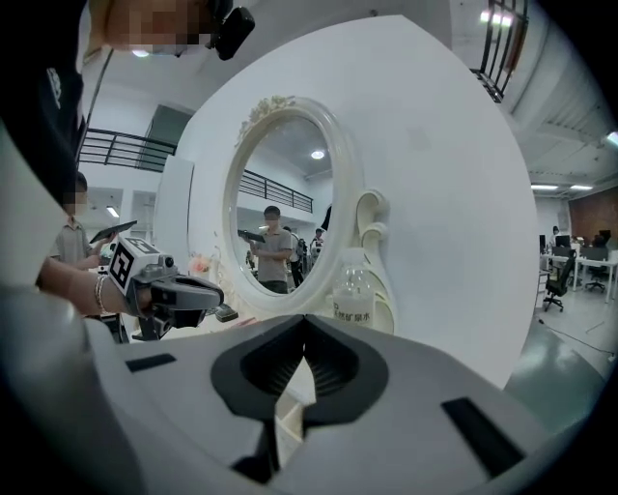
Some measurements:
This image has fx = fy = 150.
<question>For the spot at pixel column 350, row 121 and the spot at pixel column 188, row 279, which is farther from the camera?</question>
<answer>The spot at pixel column 350, row 121.</answer>
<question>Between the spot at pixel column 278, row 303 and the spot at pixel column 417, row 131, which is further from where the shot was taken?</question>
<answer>The spot at pixel column 278, row 303.</answer>
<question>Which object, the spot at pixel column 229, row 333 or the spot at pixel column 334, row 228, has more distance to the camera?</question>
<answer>The spot at pixel column 334, row 228.</answer>
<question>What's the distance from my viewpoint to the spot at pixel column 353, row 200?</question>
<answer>25.1 cm.</answer>
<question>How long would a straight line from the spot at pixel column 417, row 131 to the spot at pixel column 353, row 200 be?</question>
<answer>21.0 cm.</answer>
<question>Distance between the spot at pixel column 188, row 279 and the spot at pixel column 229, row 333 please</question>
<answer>21.0 cm.</answer>
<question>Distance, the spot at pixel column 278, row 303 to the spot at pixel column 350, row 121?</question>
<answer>48.4 cm.</answer>
